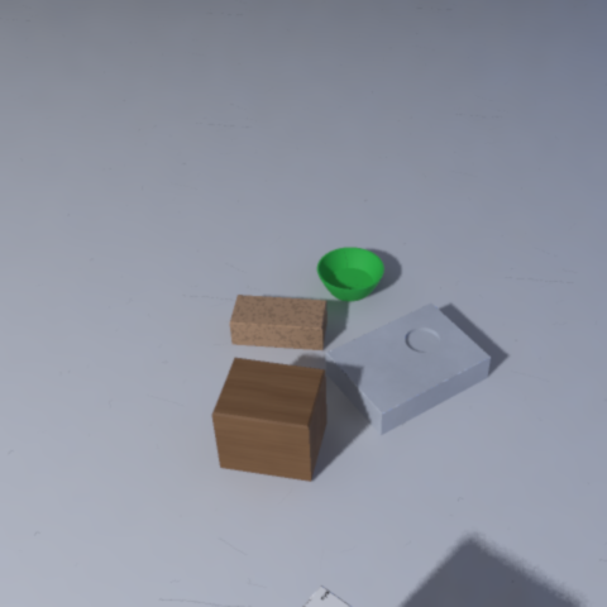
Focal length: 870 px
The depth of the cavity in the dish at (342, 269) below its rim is 1.5 cm.
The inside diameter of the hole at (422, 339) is 2.5 cm.
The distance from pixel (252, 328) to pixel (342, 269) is 10.5 cm.
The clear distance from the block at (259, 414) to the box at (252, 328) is 6.2 cm.
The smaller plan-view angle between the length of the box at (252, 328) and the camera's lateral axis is 8°.
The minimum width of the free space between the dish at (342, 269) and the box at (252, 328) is 1.8 cm.
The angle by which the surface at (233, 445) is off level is 90°.
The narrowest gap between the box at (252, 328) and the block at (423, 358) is 2.0 cm.
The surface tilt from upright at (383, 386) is 90°.
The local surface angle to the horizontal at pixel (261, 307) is 0°.
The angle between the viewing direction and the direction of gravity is 48°.
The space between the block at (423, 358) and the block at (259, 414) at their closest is 2.4 cm.
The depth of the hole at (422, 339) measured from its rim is 0.3 cm.
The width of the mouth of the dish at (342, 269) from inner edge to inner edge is 4.9 cm.
